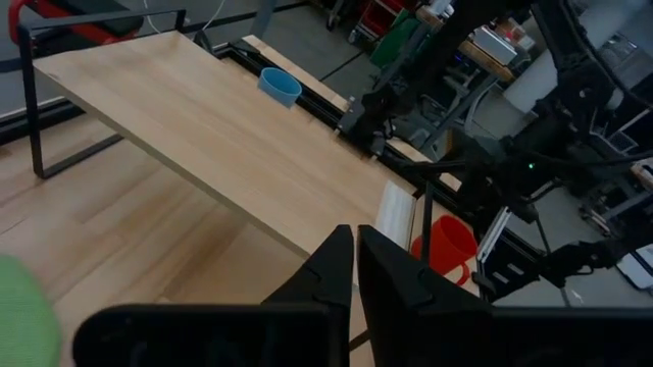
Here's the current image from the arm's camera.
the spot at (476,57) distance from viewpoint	232 cm.
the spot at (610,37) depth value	395 cm.
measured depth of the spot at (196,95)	37 cm.
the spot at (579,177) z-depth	46 cm.
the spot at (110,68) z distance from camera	33 cm.
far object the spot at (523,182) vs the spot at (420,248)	The spot at (523,182).
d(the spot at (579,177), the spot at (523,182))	7 cm.
